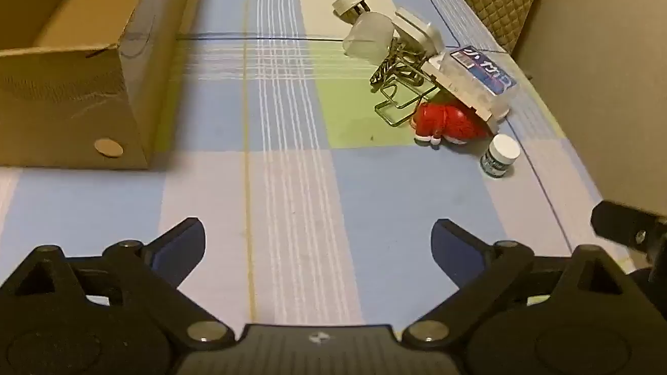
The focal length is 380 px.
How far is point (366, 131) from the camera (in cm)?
36.5
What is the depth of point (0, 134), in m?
0.232
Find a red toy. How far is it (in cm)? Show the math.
Position in the image: (454, 122)
Edges: (451, 103), (451, 142)
Size in pixels = 142 − 103 = 39 px
True size ≈ 3.8 cm
Distance from the camera = focal length × true size / size in pixels = 380 × 3.8 / 39 = 37.0 cm
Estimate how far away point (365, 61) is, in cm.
44.2
